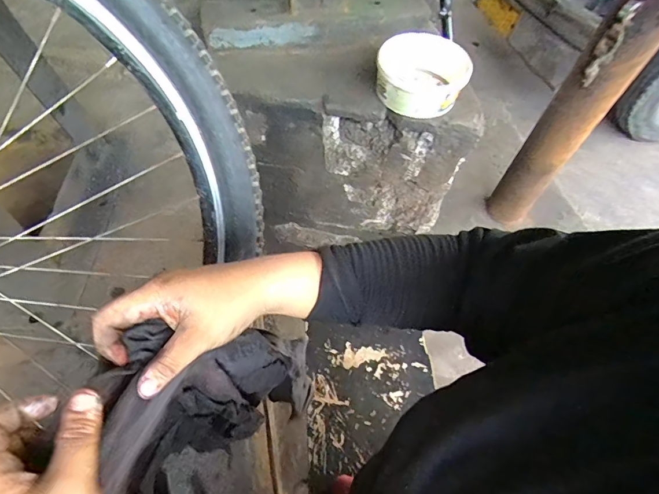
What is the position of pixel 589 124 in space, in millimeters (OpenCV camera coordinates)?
(714, -339, 1159)

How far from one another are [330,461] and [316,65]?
35.16 inches

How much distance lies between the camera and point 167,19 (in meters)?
0.345

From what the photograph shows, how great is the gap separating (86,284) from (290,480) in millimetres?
877

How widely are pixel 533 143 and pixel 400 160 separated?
0.510 meters

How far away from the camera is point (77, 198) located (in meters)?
0.689

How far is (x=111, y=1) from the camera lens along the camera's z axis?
1.064 feet

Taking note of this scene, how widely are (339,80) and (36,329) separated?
80.5 centimetres

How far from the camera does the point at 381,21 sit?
39.61 inches

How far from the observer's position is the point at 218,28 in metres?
0.957

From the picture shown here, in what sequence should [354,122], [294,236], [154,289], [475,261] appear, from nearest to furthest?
1. [154,289]
2. [475,261]
3. [354,122]
4. [294,236]

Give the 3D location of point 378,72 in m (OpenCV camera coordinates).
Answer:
(0.106, -0.387, 0.899)

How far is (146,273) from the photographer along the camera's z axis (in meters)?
0.656

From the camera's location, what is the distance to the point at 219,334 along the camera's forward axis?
0.287 meters

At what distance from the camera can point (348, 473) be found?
0.758 meters

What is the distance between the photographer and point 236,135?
1.359ft

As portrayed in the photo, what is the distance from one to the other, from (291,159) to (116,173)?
1.462ft

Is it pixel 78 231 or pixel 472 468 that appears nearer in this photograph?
pixel 472 468

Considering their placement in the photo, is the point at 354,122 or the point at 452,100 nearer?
the point at 452,100

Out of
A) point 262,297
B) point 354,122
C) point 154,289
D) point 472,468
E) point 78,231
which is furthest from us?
point 354,122

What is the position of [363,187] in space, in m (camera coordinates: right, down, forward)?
(0.088, -0.163, 1.096)

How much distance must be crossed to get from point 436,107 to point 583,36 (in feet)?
3.600
